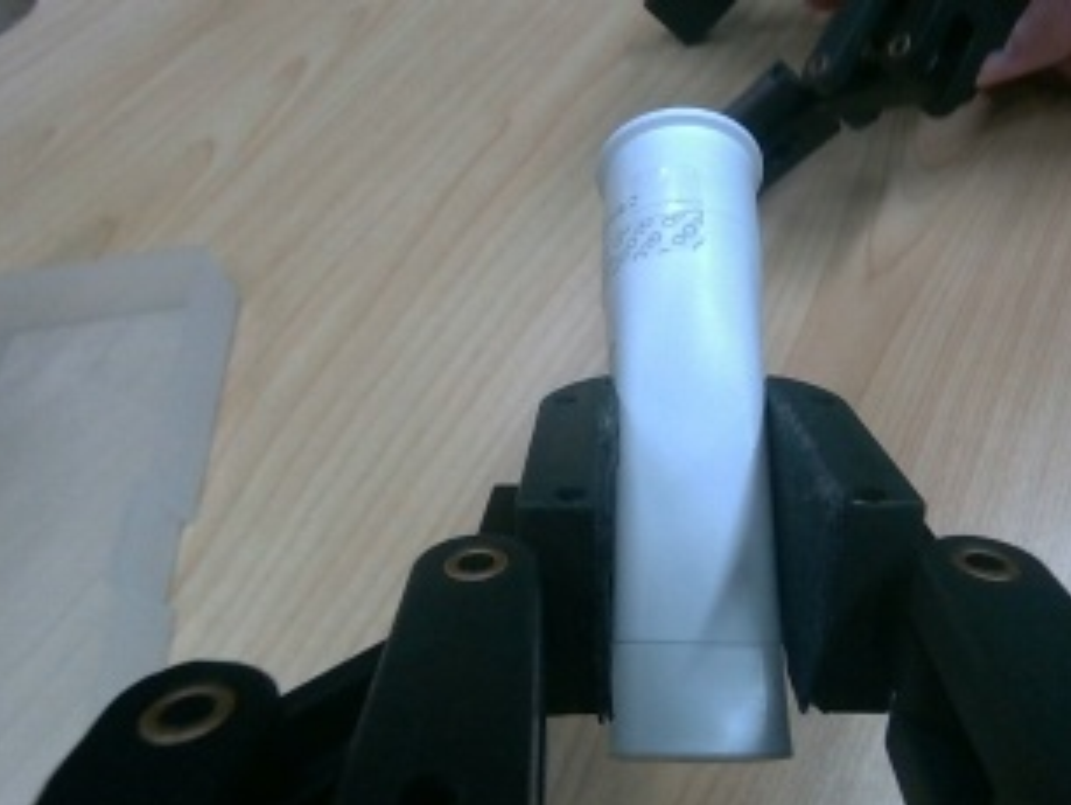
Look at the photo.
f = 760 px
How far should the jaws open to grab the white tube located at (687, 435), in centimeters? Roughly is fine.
2 cm
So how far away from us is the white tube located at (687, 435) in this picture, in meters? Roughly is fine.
0.10 m
